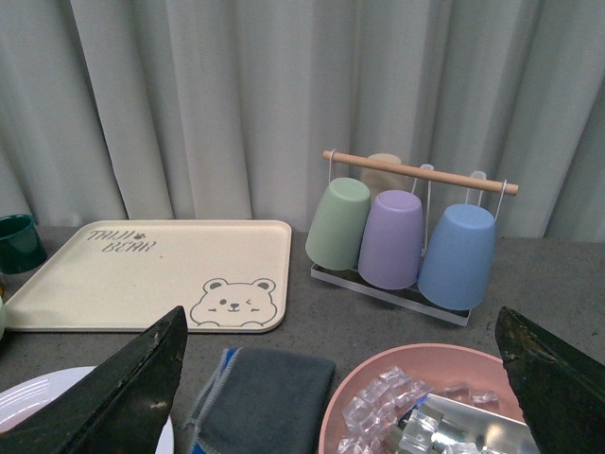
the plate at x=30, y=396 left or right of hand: left
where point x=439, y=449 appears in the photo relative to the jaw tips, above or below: below
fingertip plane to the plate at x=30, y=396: 16.9 cm
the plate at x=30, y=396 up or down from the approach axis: down
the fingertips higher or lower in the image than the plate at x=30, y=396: higher
